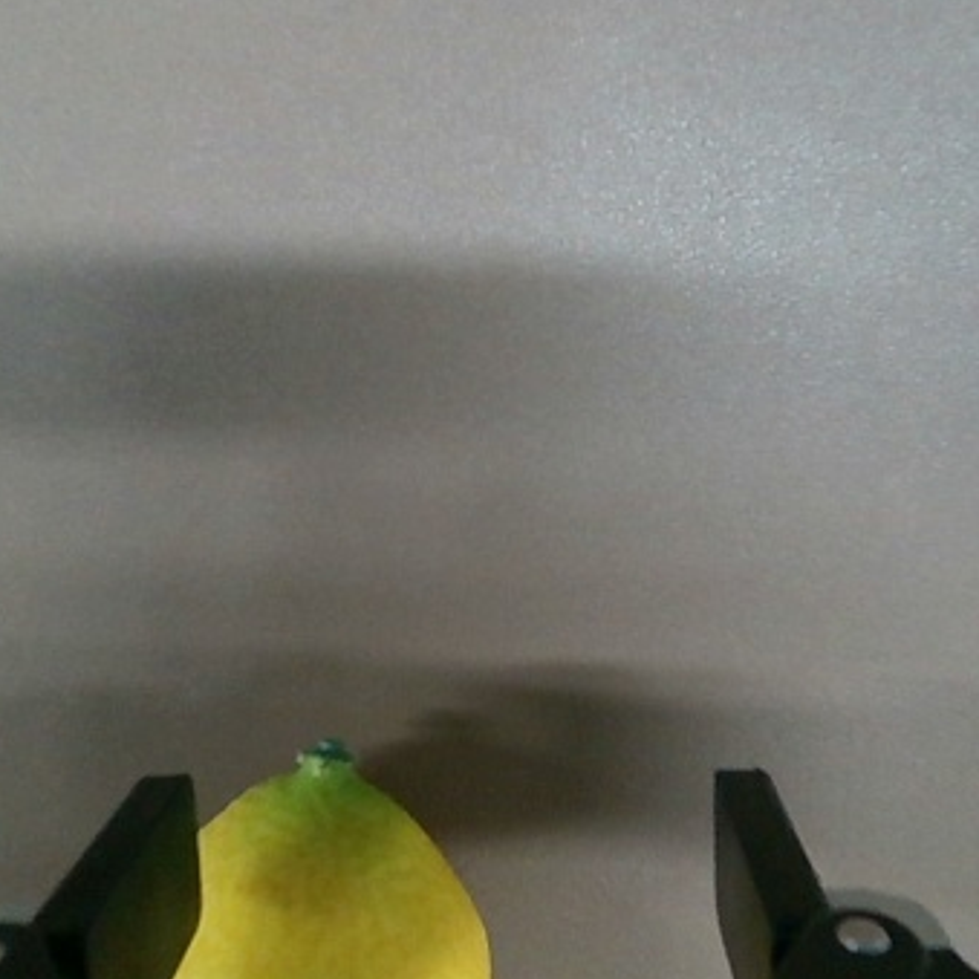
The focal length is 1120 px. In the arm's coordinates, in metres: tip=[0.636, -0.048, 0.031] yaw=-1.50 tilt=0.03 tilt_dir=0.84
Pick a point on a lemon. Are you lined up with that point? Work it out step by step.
Lemon: pixel (333, 971)
Going straight down, the gripper lands at: (471, 717)
Gap right in the image ≈ -0.015 m
Gap up in the image ≈ -0.016 m
Image right, in the arm's axes = (cos(yaw), sin(yaw)) = (cos(-1.50), sin(-1.50)) = (0.071, -0.997)
Image up, in the arm's axes = (-sin(yaw), cos(yaw)) = (0.997, 0.071)
Move = gap right × image right + gap up × image up = -0.015 × (0.071, -0.997) + (-0.016) × (0.997, 0.071) = (-0.017, 0.014) m
Target = tip + move = (0.636, -0.048) + (-0.017, 0.014) = (0.619, -0.034) m
Distance to move = √((-0.017)² + 0.014²) = 0.022 m
Lined up (within 0.02 m)? 0.022 ≥ 0.02, so no
